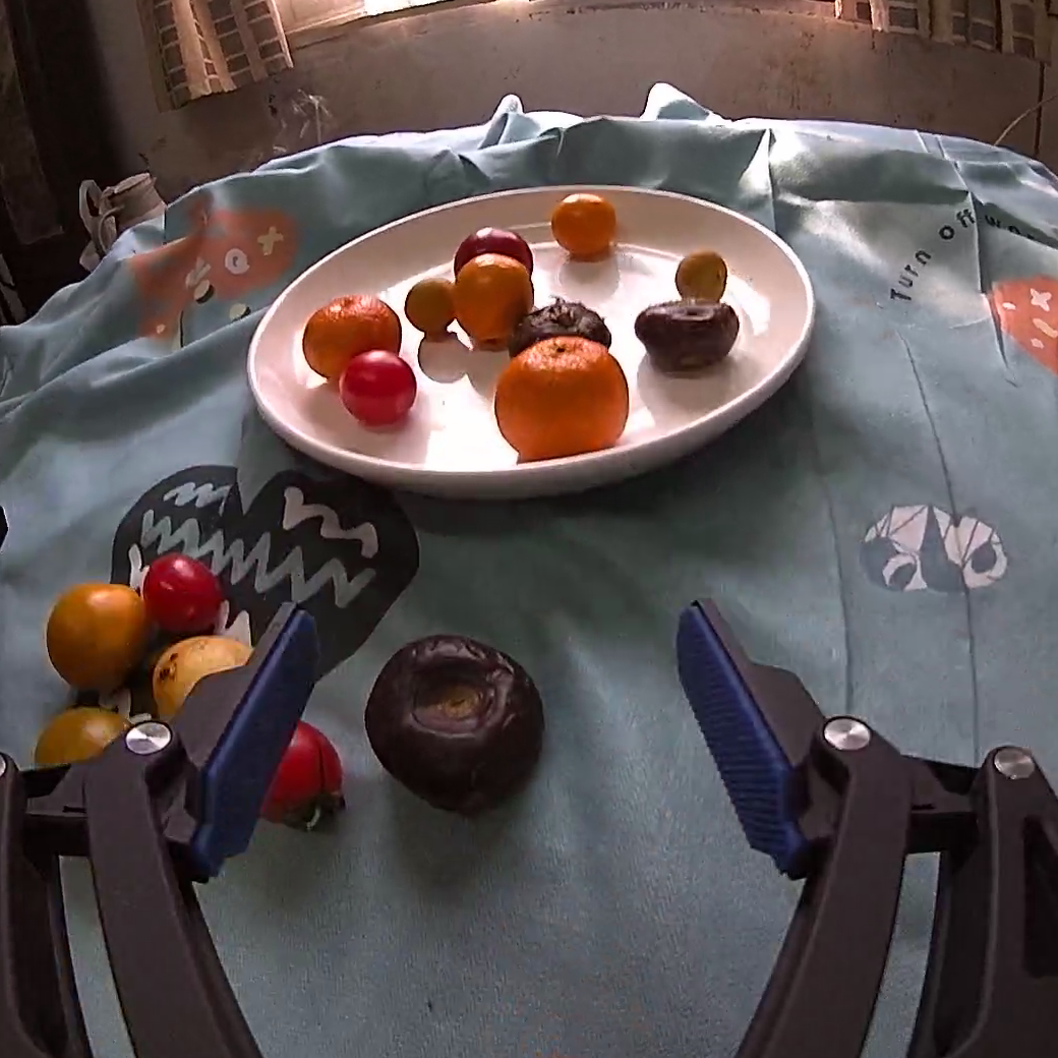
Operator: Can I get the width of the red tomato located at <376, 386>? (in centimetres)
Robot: The red tomato located at <376, 386> measures 3.1 centimetres across.
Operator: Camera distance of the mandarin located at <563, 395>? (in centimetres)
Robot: The estimated depth of the mandarin located at <563, 395> from the camera is 19.7 centimetres.
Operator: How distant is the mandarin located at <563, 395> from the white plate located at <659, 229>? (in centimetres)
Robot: In the real scene, the white plate located at <659, 229> and the mandarin located at <563, 395> are separated by 18.7 centimetres, point to point.
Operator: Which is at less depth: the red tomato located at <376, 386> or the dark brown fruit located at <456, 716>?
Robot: Of the dark brown fruit located at <456, 716> and the red tomato located at <376, 386>, the one nearer the lens is the dark brown fruit.
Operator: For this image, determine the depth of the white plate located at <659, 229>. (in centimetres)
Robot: The z-distance from the camera to the white plate located at <659, 229> is 33.2 centimetres.
